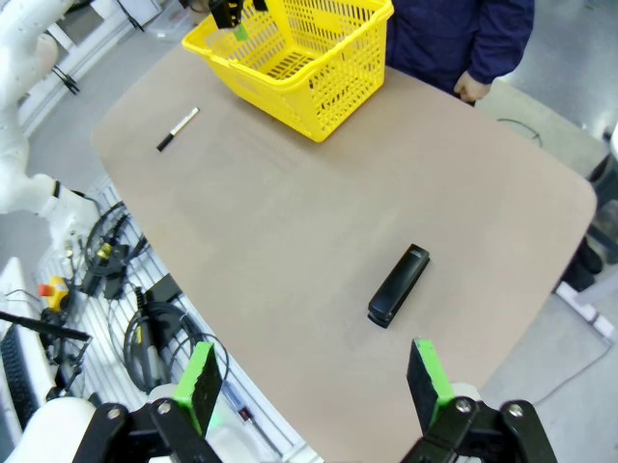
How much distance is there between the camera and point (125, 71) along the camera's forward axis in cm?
268.3

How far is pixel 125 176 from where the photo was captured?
2.899 ft

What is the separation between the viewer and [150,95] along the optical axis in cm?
98.0

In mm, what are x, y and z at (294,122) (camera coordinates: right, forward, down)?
(-13, 595, -212)

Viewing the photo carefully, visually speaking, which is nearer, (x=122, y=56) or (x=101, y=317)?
(x=101, y=317)

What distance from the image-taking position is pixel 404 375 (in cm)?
44.1

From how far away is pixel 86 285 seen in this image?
0.73 meters

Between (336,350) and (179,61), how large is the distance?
1005 millimetres

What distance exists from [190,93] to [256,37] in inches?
12.69

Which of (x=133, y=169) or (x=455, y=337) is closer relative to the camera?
(x=455, y=337)

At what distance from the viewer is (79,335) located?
637mm

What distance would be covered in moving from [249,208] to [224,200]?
2.86 inches

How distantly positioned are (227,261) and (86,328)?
45.7cm

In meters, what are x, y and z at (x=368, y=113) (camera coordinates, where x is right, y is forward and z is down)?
(0.121, 0.613, -0.238)

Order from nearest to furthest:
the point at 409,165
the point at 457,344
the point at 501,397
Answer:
the point at 457,344 < the point at 409,165 < the point at 501,397

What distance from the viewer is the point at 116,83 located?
265.7cm

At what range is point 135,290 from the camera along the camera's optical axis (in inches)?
26.28
